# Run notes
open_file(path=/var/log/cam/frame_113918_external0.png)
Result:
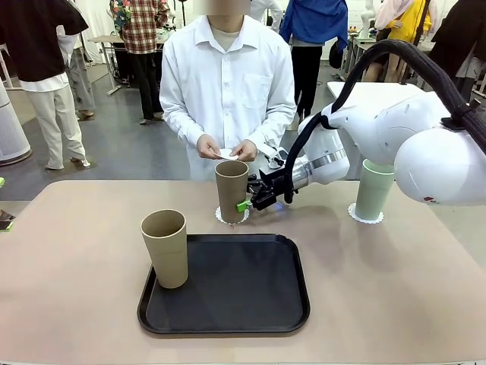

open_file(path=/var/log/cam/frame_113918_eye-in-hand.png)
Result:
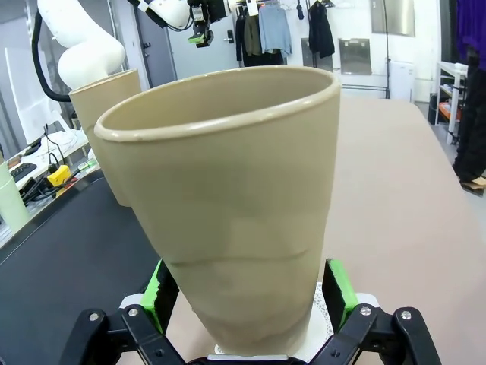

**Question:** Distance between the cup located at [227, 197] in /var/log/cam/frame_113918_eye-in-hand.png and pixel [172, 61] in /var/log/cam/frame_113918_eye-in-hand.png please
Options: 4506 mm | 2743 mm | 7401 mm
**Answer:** 4506 mm

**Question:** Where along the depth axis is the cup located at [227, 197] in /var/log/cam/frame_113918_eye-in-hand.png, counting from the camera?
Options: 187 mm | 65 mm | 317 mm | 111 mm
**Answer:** 65 mm

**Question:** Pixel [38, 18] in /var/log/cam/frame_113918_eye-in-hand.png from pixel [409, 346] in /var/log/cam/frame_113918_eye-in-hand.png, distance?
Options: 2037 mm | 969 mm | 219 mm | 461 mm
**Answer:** 969 mm

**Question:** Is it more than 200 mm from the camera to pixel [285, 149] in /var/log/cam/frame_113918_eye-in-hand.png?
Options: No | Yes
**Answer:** No

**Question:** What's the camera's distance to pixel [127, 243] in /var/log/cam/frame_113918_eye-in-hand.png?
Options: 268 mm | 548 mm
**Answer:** 268 mm

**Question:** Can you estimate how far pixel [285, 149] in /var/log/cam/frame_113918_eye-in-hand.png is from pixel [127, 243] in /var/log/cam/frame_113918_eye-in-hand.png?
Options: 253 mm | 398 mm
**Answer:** 253 mm

